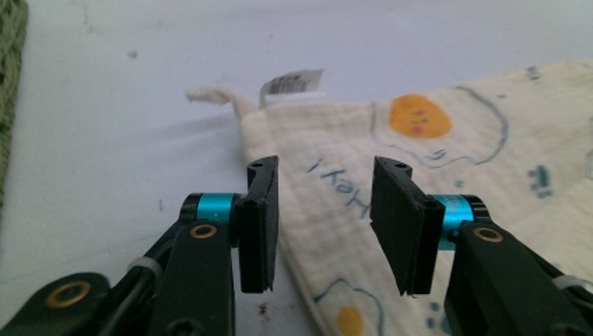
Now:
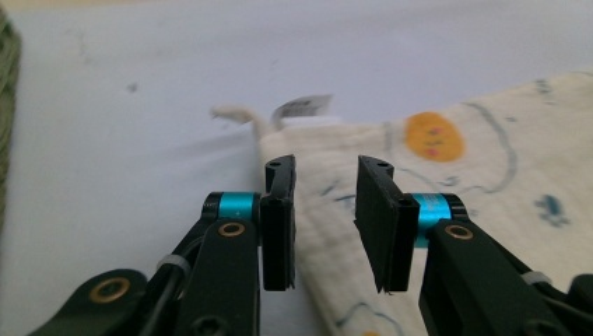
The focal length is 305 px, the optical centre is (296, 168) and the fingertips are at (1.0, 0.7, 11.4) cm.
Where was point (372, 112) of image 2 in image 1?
[363, 87]
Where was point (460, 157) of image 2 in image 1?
[447, 133]
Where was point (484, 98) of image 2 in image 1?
[472, 82]
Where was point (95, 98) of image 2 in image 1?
[97, 63]
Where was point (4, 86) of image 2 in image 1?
[10, 46]
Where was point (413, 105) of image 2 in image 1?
[403, 82]
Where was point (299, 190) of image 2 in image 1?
[282, 168]
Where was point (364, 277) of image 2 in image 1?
[343, 255]
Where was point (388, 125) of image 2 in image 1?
[374, 105]
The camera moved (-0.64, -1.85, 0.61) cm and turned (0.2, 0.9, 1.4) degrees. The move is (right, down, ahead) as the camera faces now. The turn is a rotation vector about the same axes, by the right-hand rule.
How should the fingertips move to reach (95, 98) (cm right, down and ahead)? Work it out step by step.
Match in image 1: (97, 63)
Lens distortion: small
Without the rotation = (97, 63) rotated by (-0.2, -0.9, -1.4) degrees = (88, 68)
Disparity in y = 68 - 98 = -30 px
Pixels from centre = 68 - 168 = -100 px
Depth = (focal length * move down - pixels from centre * move ahead) / disparity = (305 * (-1.85) - (-100) * 0.61) / (-30) = (-564.25 - (-61)) / (-30) = -503.25 / (-30) = 16.8 cm
Right of the camera = (x - centre x) * depth / focal length = (95 - 296) * 16.8 / 305 = -11.1 cm
Down from the camera = (y - centre y) * depth / focal length = (98 - 168) * 16.8 / 305 = -3.9 cm
Offset = (right, down, depth) - fingertips = (-11.1, -3.9, 16.8) - (1.0, 0.7, 11.4) = (-12.1, -4.6, 5.4) cm
Between the fingers? no
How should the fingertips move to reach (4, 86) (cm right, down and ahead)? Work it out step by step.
Match in image 1: (10, 46)
Lens distortion: small
Without the rotation = (10, 46) rotated by (-0.2, -0.9, -1.4) degrees = (-2, 53)
Disparity in y = 53 - 86 = -33 px
Pixels from centre = 53 - 168 = -115 px
Depth = (focal length * move down - pixels from centre * move ahead) / disparity = (305 * (-1.85) - (-115) * 0.61) / (-33) = (-564.25 - (-70.15)) / (-33) = -494.1 / (-33) = 15.0 cm
Right of the camera ≈ -14.5 cm
Down from the camera ≈ -4.1 cm
Offset = (right, down, depth) - fingertips = (-14.5, -4.1, 15.0) - (1.0, 0.7, 11.4) = (-15.5, -4.8, 3.6) cm
Between the fingers? no
